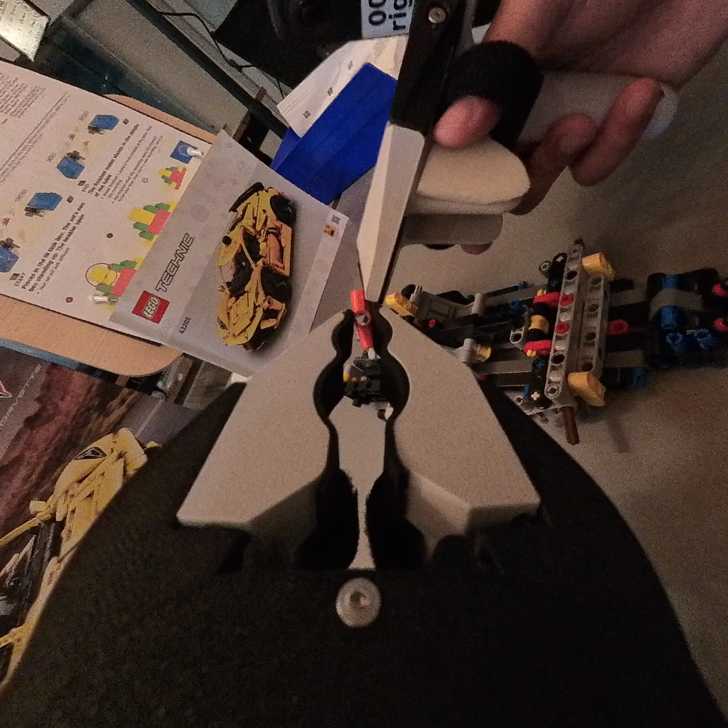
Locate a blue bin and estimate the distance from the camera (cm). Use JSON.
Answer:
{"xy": [337, 134], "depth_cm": 49.3}

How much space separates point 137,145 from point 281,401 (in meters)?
0.54

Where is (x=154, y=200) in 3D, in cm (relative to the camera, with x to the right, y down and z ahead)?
(-25.7, -20.2, 44.5)

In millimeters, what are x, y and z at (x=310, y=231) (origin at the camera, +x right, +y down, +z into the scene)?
(-71, -181, 490)

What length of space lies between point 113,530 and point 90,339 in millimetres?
413

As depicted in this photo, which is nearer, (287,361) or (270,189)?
(287,361)

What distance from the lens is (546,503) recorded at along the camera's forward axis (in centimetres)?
6.8

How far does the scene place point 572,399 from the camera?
163 millimetres

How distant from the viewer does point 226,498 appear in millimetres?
69

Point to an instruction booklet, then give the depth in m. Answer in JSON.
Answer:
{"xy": [237, 258], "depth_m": 0.426}

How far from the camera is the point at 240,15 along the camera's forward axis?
3.746 feet

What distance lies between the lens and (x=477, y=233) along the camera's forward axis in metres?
0.17

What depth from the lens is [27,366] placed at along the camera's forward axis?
365 mm

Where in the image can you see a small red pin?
[359,316]

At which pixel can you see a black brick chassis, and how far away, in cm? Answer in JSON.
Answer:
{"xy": [594, 334], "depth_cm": 17.0}

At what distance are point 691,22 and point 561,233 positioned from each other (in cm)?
10.5

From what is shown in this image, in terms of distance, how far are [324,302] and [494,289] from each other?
0.840ft

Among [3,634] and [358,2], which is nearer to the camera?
[358,2]

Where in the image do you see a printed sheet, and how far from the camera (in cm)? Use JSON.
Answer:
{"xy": [23, 172], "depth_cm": 41.1}

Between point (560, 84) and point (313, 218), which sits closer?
point (560, 84)

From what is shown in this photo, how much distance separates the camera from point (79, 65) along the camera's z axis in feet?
11.30

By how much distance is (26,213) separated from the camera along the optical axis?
15.80 inches
